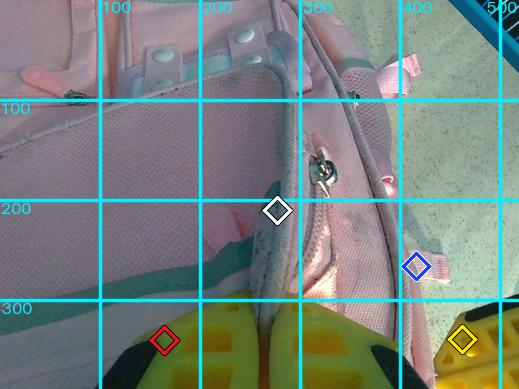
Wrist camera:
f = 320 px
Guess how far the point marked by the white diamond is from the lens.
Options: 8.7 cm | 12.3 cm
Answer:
8.7 cm
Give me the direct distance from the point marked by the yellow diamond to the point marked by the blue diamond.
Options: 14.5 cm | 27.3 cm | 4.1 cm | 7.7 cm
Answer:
14.5 cm
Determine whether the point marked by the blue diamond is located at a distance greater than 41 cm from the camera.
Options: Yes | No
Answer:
No
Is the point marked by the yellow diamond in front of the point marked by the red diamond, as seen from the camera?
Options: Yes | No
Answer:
No
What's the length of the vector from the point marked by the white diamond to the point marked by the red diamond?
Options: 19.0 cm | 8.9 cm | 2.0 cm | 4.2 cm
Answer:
4.2 cm
